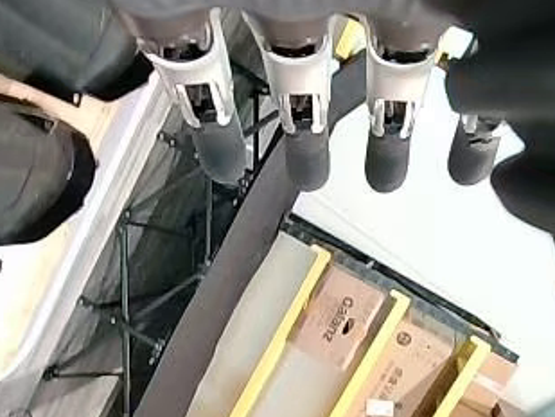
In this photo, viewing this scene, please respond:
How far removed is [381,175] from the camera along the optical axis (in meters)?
0.185

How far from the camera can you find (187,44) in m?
0.127

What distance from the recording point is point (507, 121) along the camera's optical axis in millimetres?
66

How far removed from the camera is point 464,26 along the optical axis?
2.71 inches

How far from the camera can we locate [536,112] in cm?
5.8

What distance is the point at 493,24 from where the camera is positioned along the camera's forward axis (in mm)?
61

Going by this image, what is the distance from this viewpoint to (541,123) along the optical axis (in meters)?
0.059

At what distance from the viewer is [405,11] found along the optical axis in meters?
0.093

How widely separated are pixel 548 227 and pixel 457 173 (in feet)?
0.372

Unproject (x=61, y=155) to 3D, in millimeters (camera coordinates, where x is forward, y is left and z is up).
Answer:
(582, 206, 49)

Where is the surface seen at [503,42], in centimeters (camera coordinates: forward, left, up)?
(6.0, -2.6, 1.9)

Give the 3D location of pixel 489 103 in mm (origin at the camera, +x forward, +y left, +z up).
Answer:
(64, -26, 13)

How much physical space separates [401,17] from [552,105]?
5.0 centimetres

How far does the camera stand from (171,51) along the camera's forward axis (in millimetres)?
131
